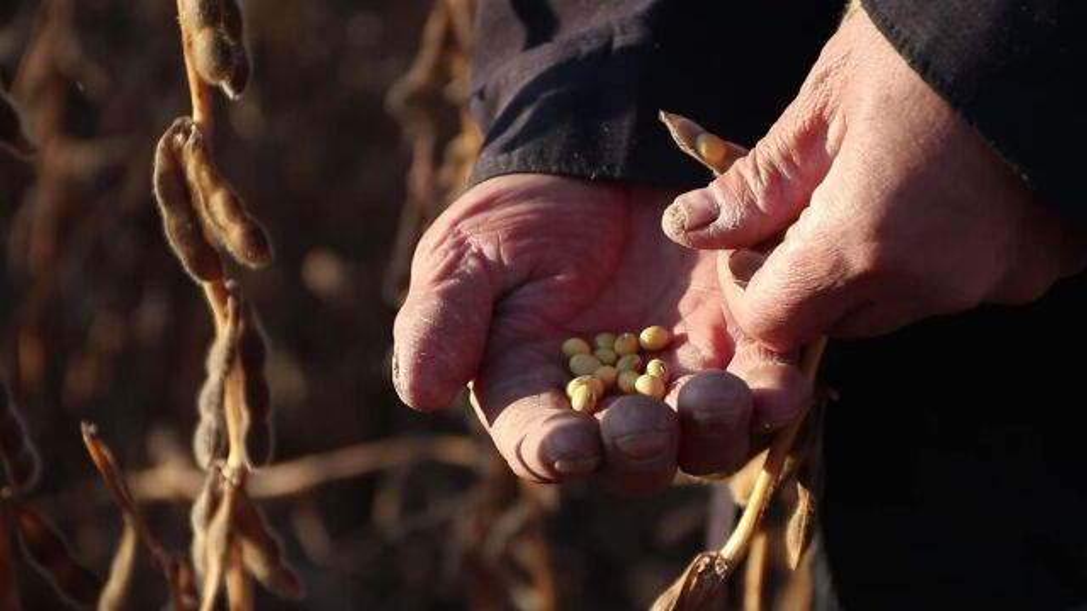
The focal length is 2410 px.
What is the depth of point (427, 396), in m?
0.579
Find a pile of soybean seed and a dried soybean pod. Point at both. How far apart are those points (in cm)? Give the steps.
Pile of soybean seed: at (615, 365), depth ≈ 60.0 cm
Dried soybean pod: at (253, 387), depth ≈ 61.6 cm
Gap in the image plane ≈ 9.2 cm
Depth gap = 61.6 − 60.0 = 1.6 cm
Total distance = √(gap in the image plane² + depth gap²) = √(9.2² + 1.6²) = 9.3 cm
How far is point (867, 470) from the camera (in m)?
0.693
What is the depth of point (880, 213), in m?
0.535
